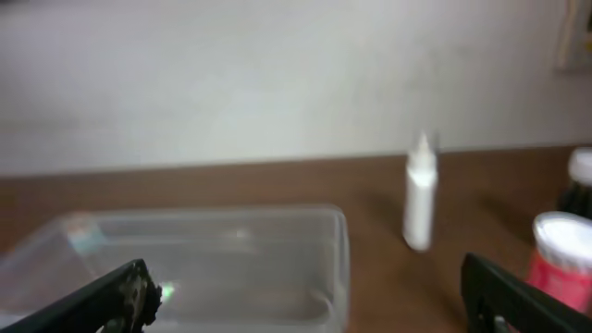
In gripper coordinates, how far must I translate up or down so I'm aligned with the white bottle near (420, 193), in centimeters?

down 9.1

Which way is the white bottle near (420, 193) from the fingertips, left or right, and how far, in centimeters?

right 13.6

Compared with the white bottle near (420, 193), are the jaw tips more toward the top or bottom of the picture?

Bottom.

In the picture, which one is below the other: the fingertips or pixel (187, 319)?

Pixel (187, 319).

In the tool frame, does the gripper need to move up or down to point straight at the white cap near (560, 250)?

down

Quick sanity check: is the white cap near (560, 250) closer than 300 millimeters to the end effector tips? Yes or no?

Yes.

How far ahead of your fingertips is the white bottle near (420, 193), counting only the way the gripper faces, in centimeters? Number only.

21.2

